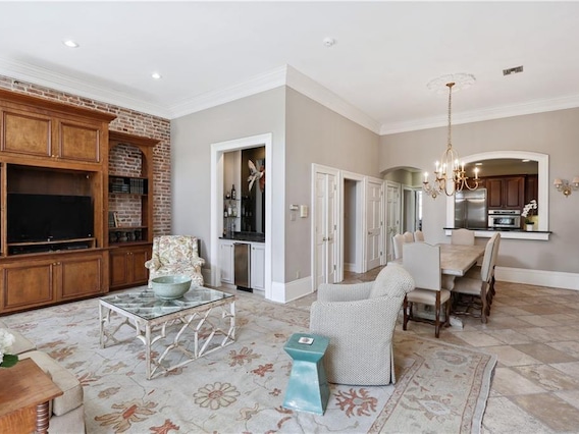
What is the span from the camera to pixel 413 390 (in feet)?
7.82

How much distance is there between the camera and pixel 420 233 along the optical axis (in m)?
5.42

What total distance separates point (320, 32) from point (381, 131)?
428cm

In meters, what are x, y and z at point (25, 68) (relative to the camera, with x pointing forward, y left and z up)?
(4.42, 3.69, 2.08)

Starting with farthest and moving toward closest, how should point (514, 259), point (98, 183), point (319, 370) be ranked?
1. point (514, 259)
2. point (98, 183)
3. point (319, 370)

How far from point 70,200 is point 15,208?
649 millimetres

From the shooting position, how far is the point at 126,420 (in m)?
2.05

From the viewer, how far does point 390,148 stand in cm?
740

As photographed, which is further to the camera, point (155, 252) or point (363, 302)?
point (155, 252)

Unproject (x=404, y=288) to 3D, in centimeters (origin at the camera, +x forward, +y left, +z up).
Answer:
(233, -84, -53)

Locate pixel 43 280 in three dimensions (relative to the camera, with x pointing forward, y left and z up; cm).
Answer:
(428, 334, -86)

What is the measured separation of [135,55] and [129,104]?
1.73 metres

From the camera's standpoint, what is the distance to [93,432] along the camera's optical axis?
75.9 inches

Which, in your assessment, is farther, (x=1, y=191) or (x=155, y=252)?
(x=155, y=252)

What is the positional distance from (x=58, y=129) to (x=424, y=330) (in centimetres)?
544

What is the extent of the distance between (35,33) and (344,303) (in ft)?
14.8

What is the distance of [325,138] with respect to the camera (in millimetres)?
5528

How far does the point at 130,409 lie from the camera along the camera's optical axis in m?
2.16

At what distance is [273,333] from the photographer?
3486 millimetres

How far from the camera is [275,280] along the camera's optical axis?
4765 mm

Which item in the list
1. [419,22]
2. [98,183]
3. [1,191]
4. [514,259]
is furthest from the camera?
[514,259]

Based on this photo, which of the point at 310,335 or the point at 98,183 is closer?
the point at 310,335

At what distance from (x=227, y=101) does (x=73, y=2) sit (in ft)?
8.15
